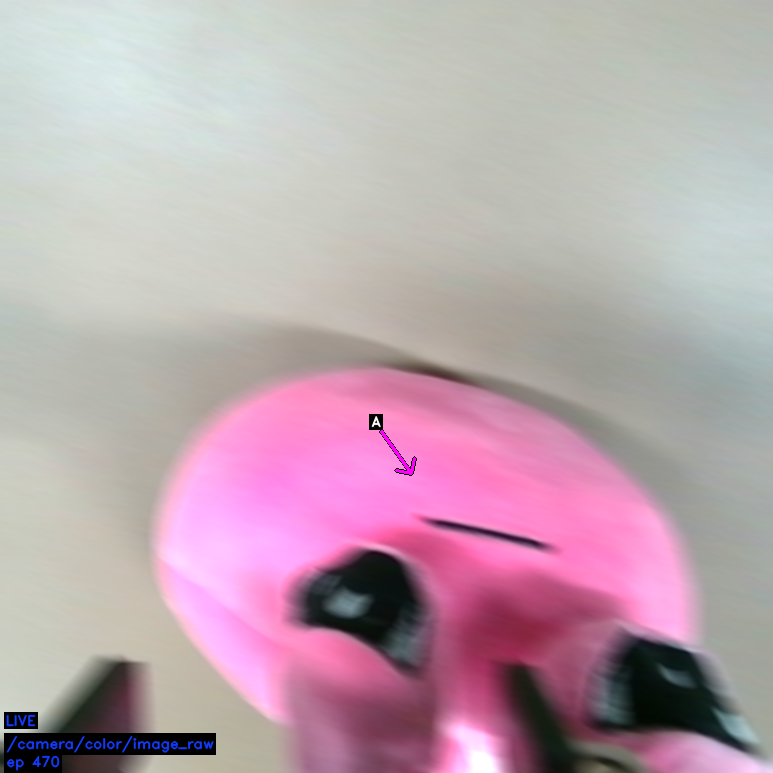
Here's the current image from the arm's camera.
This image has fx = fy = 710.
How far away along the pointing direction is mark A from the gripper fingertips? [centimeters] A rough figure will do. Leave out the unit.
3

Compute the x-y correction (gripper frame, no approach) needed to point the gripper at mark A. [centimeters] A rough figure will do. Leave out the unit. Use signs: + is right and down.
[2, -5]

